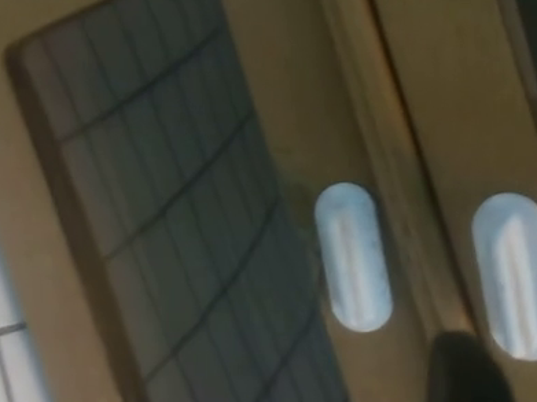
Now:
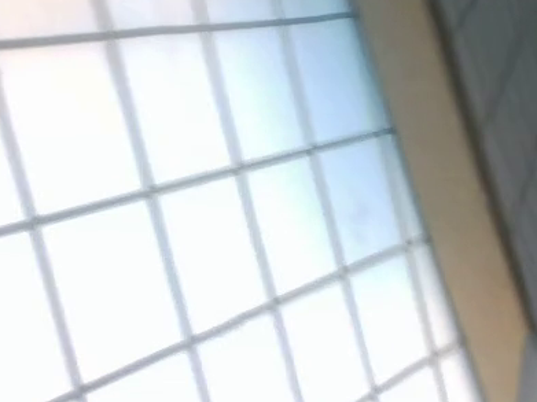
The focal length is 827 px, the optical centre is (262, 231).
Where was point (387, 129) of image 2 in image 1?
[14, 326]
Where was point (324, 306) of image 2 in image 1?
out of view
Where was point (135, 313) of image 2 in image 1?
out of view
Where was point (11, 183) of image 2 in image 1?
out of view
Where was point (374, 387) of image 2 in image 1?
out of view
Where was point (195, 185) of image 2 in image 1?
out of view
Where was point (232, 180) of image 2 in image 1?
out of view
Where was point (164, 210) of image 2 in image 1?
out of view
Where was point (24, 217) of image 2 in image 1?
out of view
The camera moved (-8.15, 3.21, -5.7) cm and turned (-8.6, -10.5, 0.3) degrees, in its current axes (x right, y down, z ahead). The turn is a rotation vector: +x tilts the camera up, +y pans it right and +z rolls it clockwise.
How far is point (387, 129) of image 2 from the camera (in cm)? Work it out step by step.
Same point in image 1: (14, 326)
Lens distortion: small
With the camera's turn undone = (14, 326) rotated by (8.6, 10.5, -0.3) degrees = (174, 201)
Parallax in x = 174 - 387 = -213 px
Pixels from centre = 174 - 262 = -88 px
Depth = (focal length × move right - pixels from centre × move ahead) / parallax = (827 × (-8.15) - (-88) × (-5.7)) / (-213) = (-6740.05 - 501.6) / (-213) = -7241.65 / (-213) = 34.0 cm
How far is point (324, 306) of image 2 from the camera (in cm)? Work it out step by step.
Same point in image 1: out of view, so can't triangulate
Depth by eye ≈ 30.0 cm
